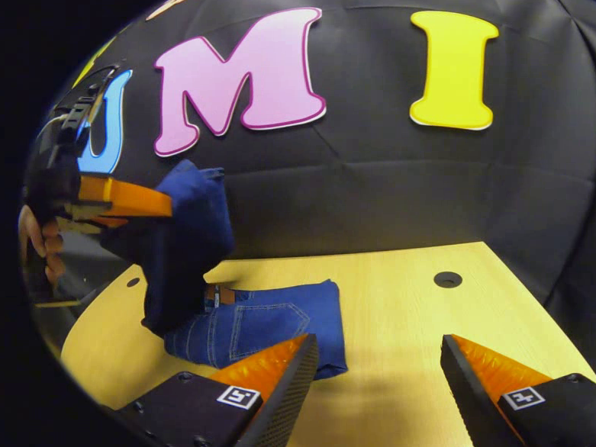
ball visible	No.
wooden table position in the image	(x=410, y=352)
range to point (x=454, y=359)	0.087 m.
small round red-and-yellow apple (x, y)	No small round red-and-yellow apple in this image.
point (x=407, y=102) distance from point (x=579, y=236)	0.516 m.
